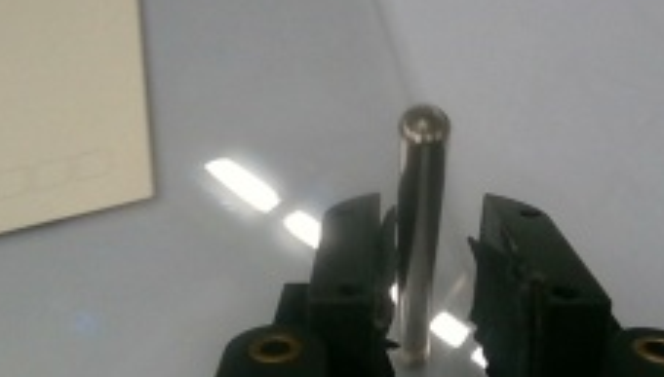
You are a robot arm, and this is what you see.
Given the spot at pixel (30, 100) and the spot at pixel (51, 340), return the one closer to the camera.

The spot at pixel (51, 340)

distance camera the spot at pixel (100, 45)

About 20.0 cm

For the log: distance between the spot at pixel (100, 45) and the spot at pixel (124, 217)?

About 6.7 cm

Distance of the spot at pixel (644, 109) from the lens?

About 16.5 cm

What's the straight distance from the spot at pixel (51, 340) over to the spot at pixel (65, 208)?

About 3.6 cm

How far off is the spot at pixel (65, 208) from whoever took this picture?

About 16.3 cm

